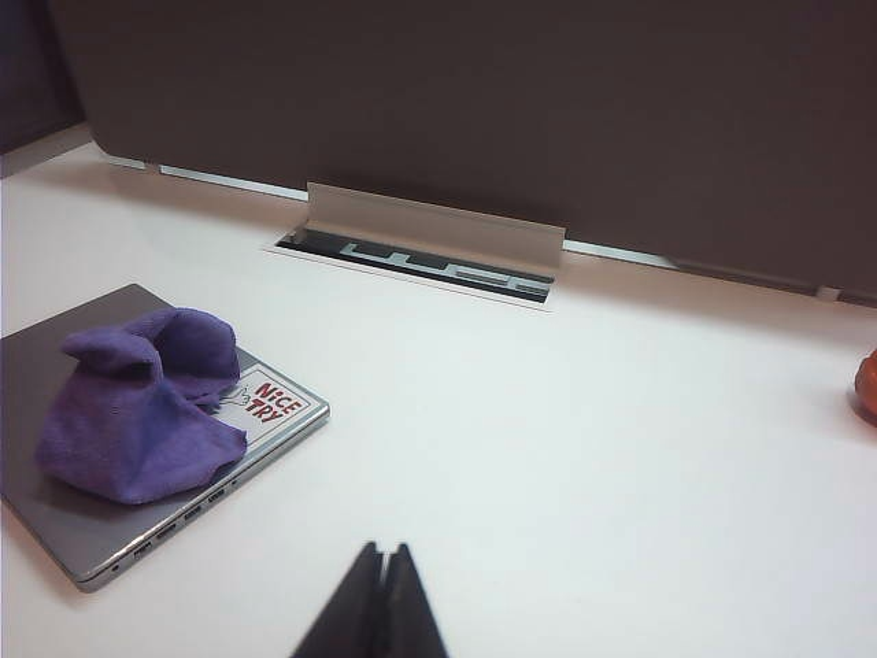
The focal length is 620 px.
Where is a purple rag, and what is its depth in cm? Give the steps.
Pixel: (129, 437)
Endpoints: (129, 323), (145, 500)
Size in the image = sqrt((145 - 129)^2 + (500 - 323)^2) = 178 px
True size: about 13.7 cm
Depth = focal length * true size / size in the image = 620 * 13.7 / 178 = 47.7 cm
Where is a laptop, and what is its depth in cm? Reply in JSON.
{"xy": [96, 538], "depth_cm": 44.3}
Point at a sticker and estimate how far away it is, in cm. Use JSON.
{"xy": [263, 403], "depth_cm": 55.9}
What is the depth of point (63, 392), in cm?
48.4
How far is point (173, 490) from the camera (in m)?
0.47
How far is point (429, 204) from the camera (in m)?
0.83
